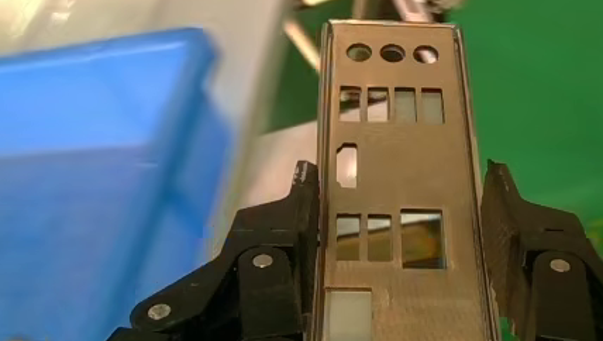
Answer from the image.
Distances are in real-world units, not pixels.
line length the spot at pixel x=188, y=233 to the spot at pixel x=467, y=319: 218 mm.
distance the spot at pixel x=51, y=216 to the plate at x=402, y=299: 290 mm.
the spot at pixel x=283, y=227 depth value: 134 mm.
